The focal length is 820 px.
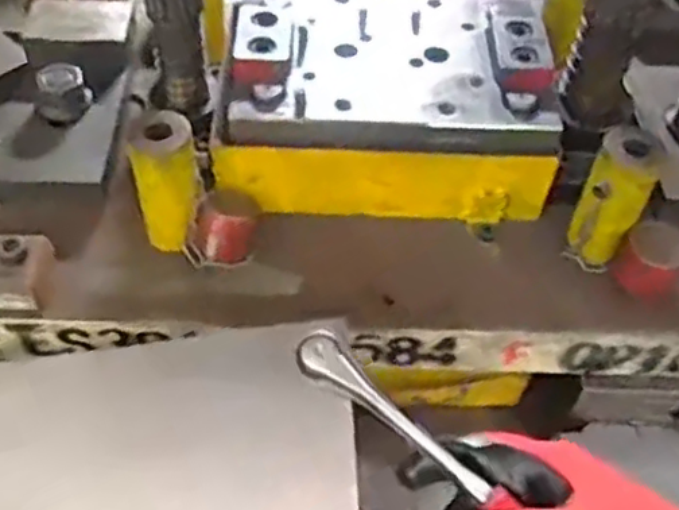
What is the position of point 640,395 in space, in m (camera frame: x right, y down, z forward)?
(0.219, 0.102, 0.602)

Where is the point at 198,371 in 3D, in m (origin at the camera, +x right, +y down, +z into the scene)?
(-0.107, 0.089, 0.628)

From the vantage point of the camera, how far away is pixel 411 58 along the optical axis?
0.592 metres

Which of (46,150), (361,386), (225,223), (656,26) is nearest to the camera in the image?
(361,386)

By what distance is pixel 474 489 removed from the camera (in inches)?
16.05

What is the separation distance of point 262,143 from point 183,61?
0.089 meters

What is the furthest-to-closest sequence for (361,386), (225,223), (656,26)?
(656,26), (225,223), (361,386)

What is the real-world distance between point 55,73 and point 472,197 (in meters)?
0.325

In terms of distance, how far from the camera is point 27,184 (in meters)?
0.582

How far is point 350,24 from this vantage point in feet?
2.005

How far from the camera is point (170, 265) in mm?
570

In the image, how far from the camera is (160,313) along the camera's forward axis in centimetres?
55.4

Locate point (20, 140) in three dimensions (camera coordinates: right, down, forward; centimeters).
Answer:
(-23.5, -8.4, 60.5)

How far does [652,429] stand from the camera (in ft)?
1.997

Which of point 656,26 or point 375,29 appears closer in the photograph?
point 375,29

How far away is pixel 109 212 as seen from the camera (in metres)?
0.587

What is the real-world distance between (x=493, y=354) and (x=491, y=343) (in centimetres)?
1.3

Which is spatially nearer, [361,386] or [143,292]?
[361,386]

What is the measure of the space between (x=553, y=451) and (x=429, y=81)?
0.926 feet

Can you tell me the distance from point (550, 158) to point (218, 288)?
244 millimetres

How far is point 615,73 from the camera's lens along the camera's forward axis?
1.915ft

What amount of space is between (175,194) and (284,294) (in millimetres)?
102
